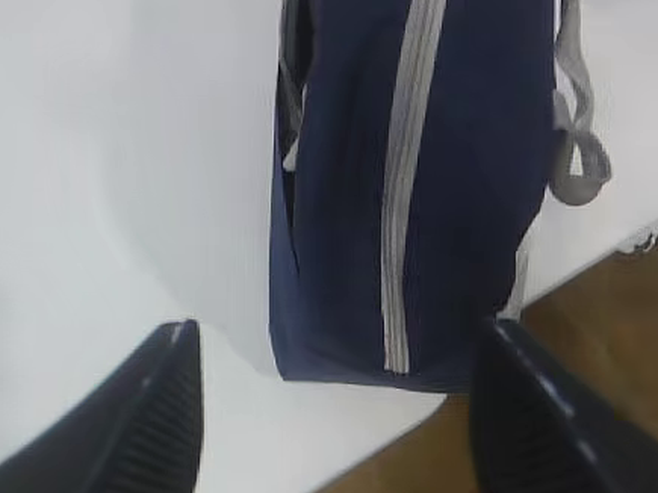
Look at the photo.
Not the pixel distance, the real one: how far is the surface at 94,369 from the surface at 581,478? No need to be exact. Reply in plain English.
A string stretched from the surface at 94,369 to the surface at 581,478 would measure 0.43 meters.

Not the pixel distance, the real one: how far is the surface at 250,103 from the surface at 52,49? No need to be exact. Reply in plain English.
A string stretched from the surface at 250,103 to the surface at 52,49 would measure 0.17 meters.

Not the pixel distance, the real one: how far is the surface at 270,341 from the surface at 614,167? No need to be exact. Reply in plain English.
A string stretched from the surface at 270,341 to the surface at 614,167 would measure 0.26 meters.

